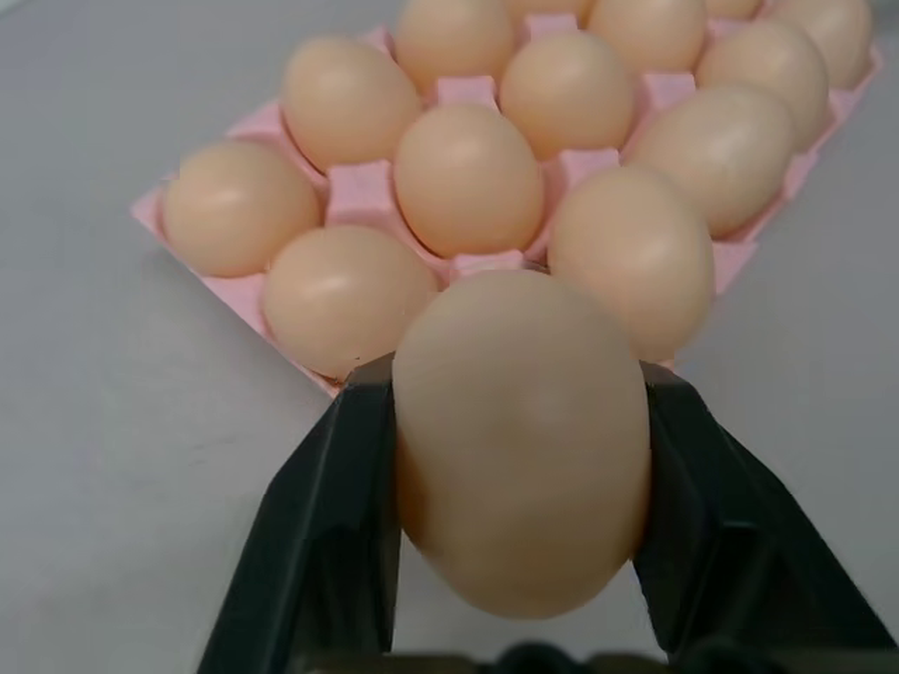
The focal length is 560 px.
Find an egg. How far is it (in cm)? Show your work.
Position in the image: (523, 452)
Endpoints: (397, 449), (647, 439)
Span in the image = √((647 - 397)² + (449 - 439)²) = 250 px
Real span ≈ 3.4 cm
Depth = focal length · real span / span in the image = 560 · 3.4 / 250 = 7.6 cm
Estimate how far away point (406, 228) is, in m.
0.143
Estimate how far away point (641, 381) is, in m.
0.079
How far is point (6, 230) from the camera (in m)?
0.173
